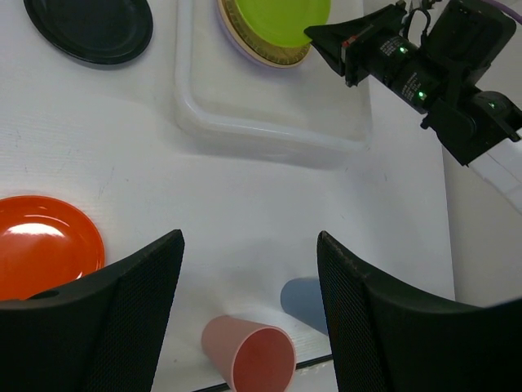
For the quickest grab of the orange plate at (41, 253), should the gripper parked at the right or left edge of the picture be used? Left.
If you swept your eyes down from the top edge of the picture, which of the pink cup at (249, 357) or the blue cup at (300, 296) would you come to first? The blue cup.
